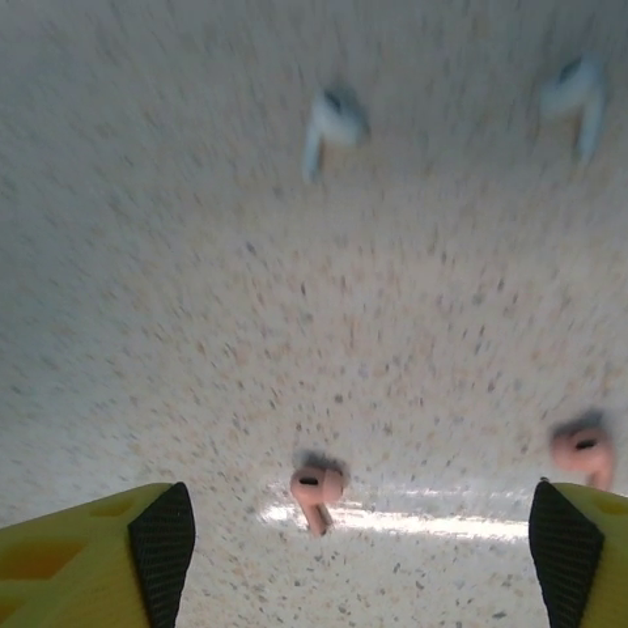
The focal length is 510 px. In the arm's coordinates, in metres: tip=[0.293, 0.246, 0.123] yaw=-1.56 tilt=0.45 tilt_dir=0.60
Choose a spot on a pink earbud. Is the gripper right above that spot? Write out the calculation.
Pink earbud: pixel (584, 450)
Going straight down, the gripper lands at: (434, 380)
Gap right in the picture ≈ 0.054 m
Gap up in the picture ≈ -0.021 m
Picture right, in the arm's axes = (cos(yaw), sin(yaw)) = (cos(-1.56), sin(-1.56)) = (0.011, -1.000)
Picture up, in the arm's axes = (-sin(yaw), cos(yaw)) = (1.000, 0.011)
Move = gap right × picture right + gap up × picture up = 0.054 × (0.011, -1.000) + (-0.021) × (1.000, 0.011) = (-0.020, -0.054) m
New position = tip + move = (0.293, 0.246) + (-0.020, -0.054) = (0.273, 0.192) m
Distance to move = √((-0.020)² + (-0.054)²) = 0.058 m
Lined up (within 0.02 m)? 0.058 ≥ 0.02, so no
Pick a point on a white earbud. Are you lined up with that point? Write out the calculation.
White earbud: pixel (576, 92)
Going straight down, the gripper lands at: (434, 380)
Gap right in the picture ≈ 0.049 m
Gap up in the picture ≈ 0.101 m
Picture right, in the arm's axes = (cos(yaw), sin(yaw)) = (cos(-1.56), sin(-1.56)) = (0.011, -1.000)
Picture up, in the arm's axes = (-sin(yaw), cos(yaw)) = (1.000, 0.011)
Move = gap right × picture right + gap up × picture up = 0.049 × (0.011, -1.000) + 0.101 × (1.000, 0.011) = (0.102, -0.048) m
New position = tip + move = (0.293, 0.246) + (0.102, -0.048) = (0.395, 0.198) m
Distance to move = √(0.102² + (-0.048)²) = 0.113 m
Lined up (within 0.02 m)? 0.113 ≥ 0.02, so no
